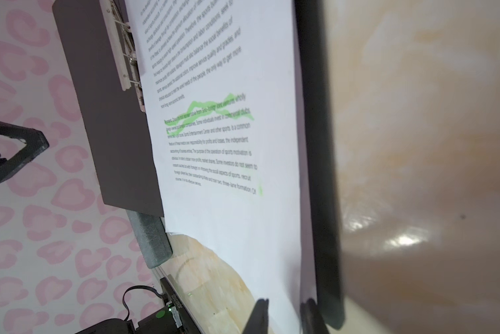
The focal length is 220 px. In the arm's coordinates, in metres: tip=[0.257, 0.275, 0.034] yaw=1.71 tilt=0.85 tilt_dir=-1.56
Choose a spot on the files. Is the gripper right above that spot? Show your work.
Files: pixel (222, 140)
Going straight down, the gripper lands at: (304, 292)
Offset right in the picture ~ -0.065 m
Offset up in the picture ~ 0.058 m
Picture right, in the arm's axes = (cos(yaw), sin(yaw)) = (cos(1.71), sin(1.71)) = (-0.139, 0.990)
Picture up, in the arm's axes = (-sin(yaw), cos(yaw)) = (-0.990, -0.139)
Move = offset right * picture right + offset up * picture up = -0.065 * (-0.139, 0.990) + 0.058 * (-0.990, -0.139) = (-0.048, -0.072) m
Goal = tip + move = (0.257, 0.275) + (-0.048, -0.072) = (0.209, 0.203) m
Distance to move = sqrt((-0.048)**2 + (-0.072)**2) = 0.087 m
Lined up (within 0.02 m)? 0.087 >= 0.02, so no
